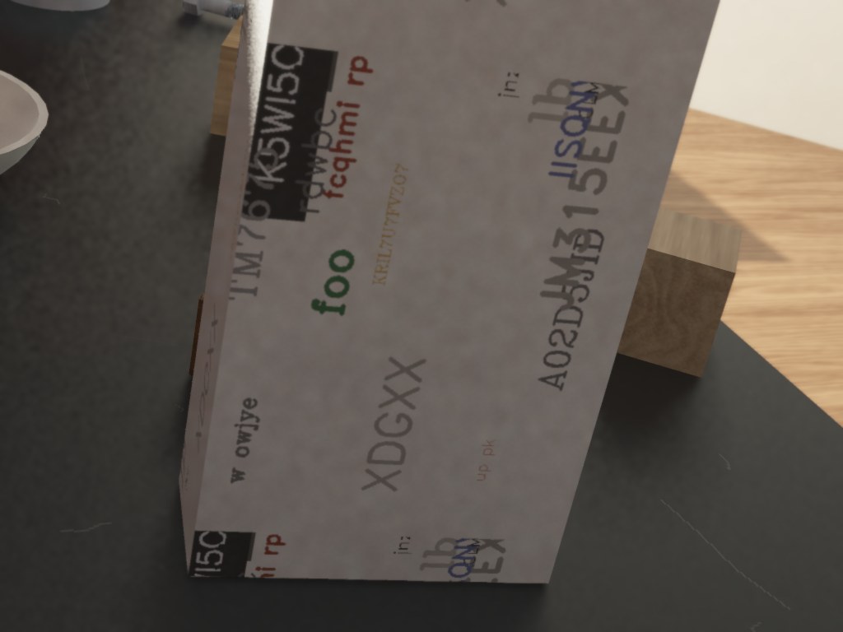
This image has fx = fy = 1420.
Input: Of the two, the cube at <681, 291> and the surface at <607, 266>, which one is farther back?
Output: The cube at <681, 291>
Input: Of the two, the surface at <207, 212> and the surface at <482, 206>, which one is farther back?
Output: The surface at <207, 212>
Input: Of the two, the surface at <631, 246> and the surface at <724, 283>, which one is farther back?
Output: The surface at <724, 283>
Input: Tell me how far into the scene the surface at <496, 44> sits, measured from the camera.
Output: 10.8 inches
Input: 6 inches: is the surface at <233, 148> farther than that from the camera? Write 1 for yes and 0 for no.
Output: 1
